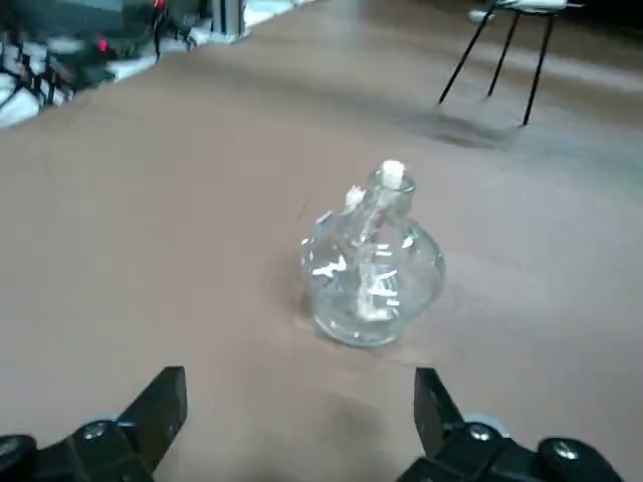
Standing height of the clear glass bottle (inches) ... 3.6
